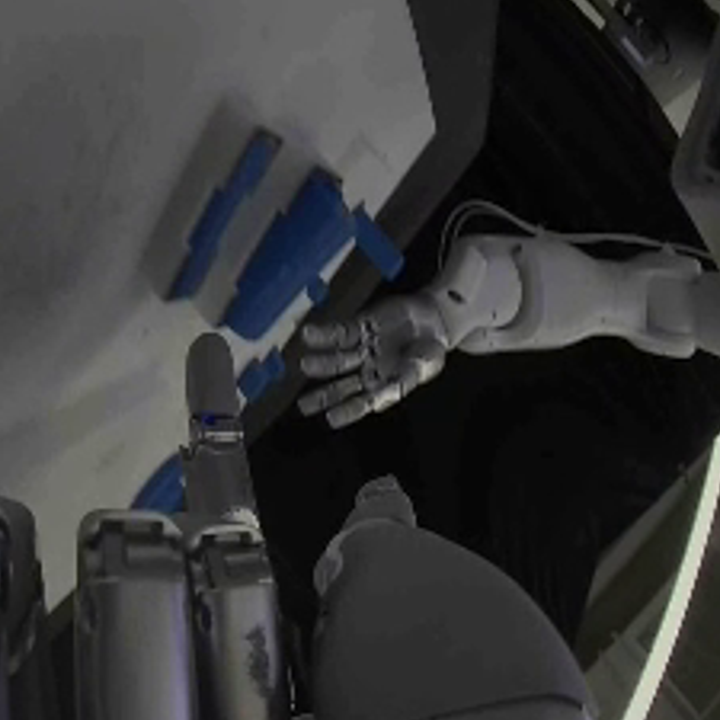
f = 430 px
The distance between the camera and the surface at (x=561, y=225) comes out to 121 centimetres.
The scene depth at the surface at (x=612, y=168) is 117 centimetres.
The distance between the camera and the surface at (x=104, y=270) comes out to 12 centimetres.
Along the camera's viewing axis, the surface at (x=641, y=366) is 121 centimetres out.
When the surface at (x=404, y=91) and the surface at (x=644, y=177) are compared by camera distance, the farther is the surface at (x=644, y=177).
